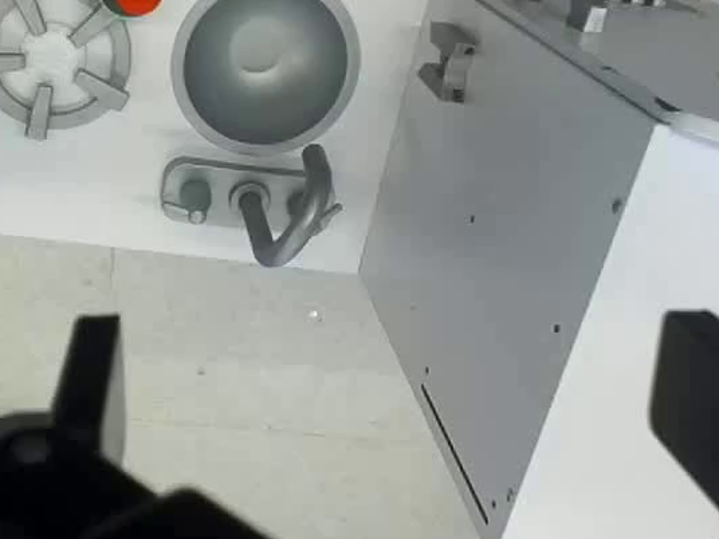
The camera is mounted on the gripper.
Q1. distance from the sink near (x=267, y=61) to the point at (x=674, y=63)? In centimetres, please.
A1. 35.2 centimetres or so.

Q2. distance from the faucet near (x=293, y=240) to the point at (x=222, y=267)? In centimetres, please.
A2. 61.9 centimetres or so.

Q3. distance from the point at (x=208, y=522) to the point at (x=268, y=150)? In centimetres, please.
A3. 77.7 centimetres or so.

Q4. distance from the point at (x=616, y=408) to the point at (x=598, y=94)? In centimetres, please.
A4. 17.0 centimetres or so.

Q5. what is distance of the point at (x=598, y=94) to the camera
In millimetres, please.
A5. About 548 millimetres.

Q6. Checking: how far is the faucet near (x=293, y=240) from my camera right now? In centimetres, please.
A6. Close to 75.9 centimetres.

